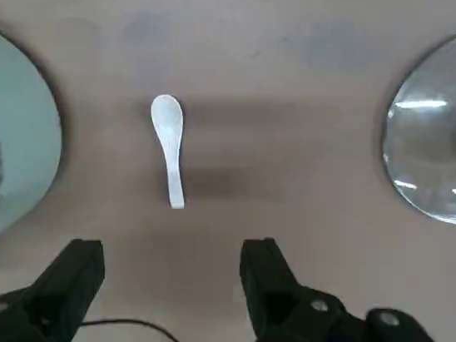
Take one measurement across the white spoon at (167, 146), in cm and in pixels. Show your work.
Real size ≈ 13.1 cm
Edges: (167, 94), (168, 196)
Size in the image = √((168 − 167)² + (196 − 94)²) = 102 px
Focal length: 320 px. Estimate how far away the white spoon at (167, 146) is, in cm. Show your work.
Distance from the camera = focal length × real size / size in the image = 320 × 13.1 / 102 = 41.1 cm
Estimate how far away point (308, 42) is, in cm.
36.1
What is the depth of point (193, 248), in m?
0.43
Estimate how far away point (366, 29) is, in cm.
35.6
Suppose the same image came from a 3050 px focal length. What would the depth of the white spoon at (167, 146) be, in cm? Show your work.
Distance from the camera = focal length × real size / size in the image = 3050 × 13.1 / 102 = 391.7 cm
